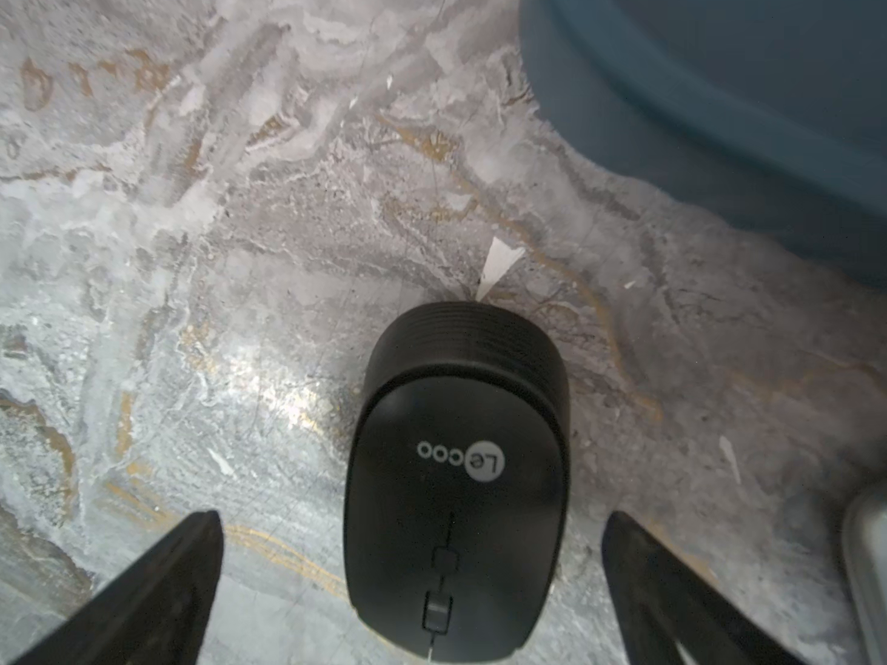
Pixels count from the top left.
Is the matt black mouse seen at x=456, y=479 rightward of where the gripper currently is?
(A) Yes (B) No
A
